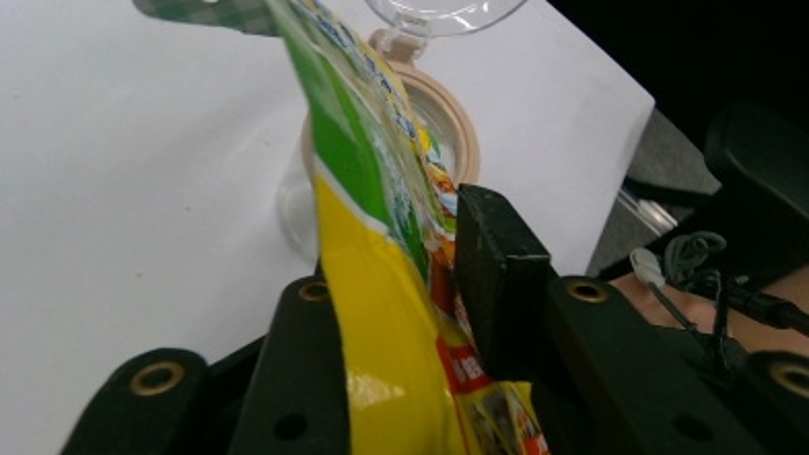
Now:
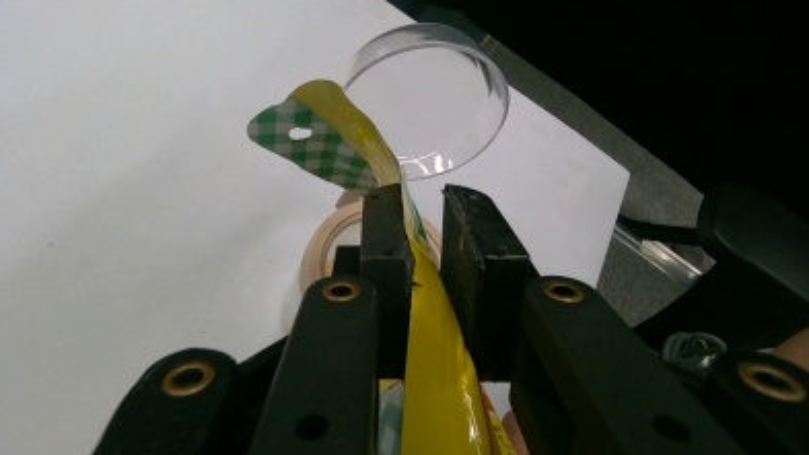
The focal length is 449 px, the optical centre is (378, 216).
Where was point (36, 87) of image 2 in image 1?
out of view
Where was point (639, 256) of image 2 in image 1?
[635, 217]
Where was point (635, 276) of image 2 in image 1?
[628, 236]
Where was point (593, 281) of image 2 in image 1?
[609, 204]
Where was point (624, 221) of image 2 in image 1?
[624, 180]
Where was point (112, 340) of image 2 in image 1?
[83, 210]
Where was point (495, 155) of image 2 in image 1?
[515, 64]
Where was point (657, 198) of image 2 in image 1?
[659, 161]
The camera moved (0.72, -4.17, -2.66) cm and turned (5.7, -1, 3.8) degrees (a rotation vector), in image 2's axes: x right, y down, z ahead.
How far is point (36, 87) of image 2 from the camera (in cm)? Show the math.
Match in image 1: out of view, so can't triangulate
Estimated depth ≈ 30.1 cm
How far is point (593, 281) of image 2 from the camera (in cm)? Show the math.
Match in image 1: (609, 204)
Lens distortion: small
Corrected for the turn = (609, 204) rotated by (-5.7, 1, -3.8) degrees = (619, 233)
Parallax in y = 233 - 281 = -48 px
Pixels from centre = 233 - 216 = 17 px
Depth = (focal length · move down - pixels from centre · move ahead) / parallax = (449 · (-4.17) - 17 · (-2.66)) / (-48) = (-1872.33 - (-45.22)) / (-48) = -1827.11 / (-48) = 38.1 cm
